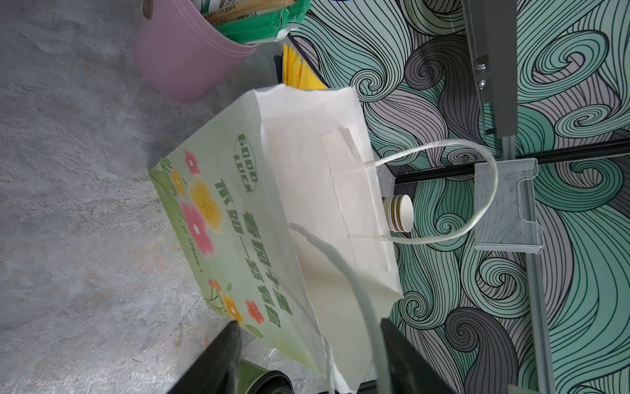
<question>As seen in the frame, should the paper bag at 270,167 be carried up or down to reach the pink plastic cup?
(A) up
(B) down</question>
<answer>(A) up</answer>
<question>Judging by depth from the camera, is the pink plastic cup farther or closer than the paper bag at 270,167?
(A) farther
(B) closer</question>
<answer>(A) farther</answer>
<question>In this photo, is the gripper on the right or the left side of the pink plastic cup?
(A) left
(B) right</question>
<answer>(B) right</answer>
